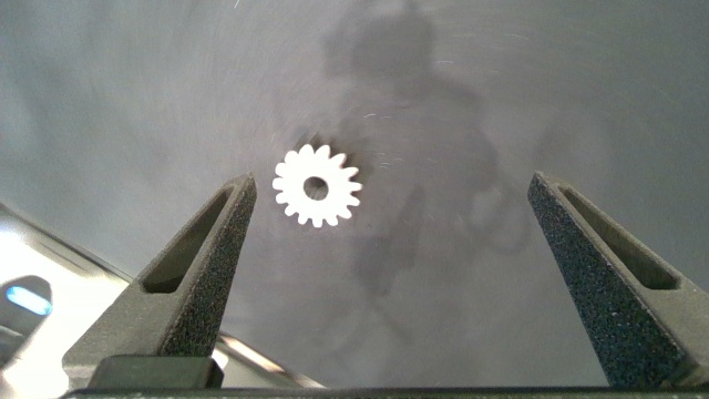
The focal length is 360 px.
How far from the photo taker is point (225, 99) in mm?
216

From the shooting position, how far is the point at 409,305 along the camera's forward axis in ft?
0.883

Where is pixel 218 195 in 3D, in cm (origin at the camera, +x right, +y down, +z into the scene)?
(-4.4, -0.1, 11.3)

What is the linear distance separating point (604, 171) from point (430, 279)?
0.130m

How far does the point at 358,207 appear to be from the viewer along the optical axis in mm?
239

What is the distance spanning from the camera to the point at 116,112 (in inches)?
8.84

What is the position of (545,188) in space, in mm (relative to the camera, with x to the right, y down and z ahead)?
(59, -4, 114)

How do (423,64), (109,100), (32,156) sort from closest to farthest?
1. (423,64)
2. (109,100)
3. (32,156)

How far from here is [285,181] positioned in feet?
0.662

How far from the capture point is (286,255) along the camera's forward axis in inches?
10.19

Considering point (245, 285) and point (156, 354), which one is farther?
point (245, 285)

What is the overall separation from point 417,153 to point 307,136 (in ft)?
0.223

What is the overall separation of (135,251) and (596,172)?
0.320 metres

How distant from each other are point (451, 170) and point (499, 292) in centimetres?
10.2

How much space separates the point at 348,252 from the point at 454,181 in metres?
0.088

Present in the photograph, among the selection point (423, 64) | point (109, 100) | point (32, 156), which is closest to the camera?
point (423, 64)

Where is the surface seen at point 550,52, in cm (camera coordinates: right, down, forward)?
(10.2, -7.9, 19.2)

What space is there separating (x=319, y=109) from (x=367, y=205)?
0.225ft

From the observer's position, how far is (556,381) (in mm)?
291

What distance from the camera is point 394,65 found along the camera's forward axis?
0.201 metres

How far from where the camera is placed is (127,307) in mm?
72

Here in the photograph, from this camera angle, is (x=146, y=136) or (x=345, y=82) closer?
(x=345, y=82)
